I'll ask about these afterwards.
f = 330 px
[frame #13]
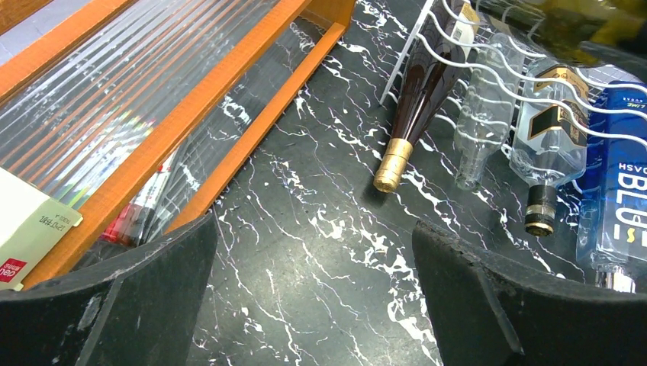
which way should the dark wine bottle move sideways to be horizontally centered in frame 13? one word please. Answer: left
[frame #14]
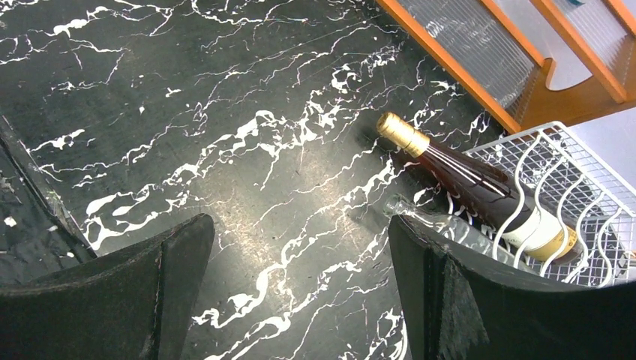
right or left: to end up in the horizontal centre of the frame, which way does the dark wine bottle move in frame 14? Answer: left
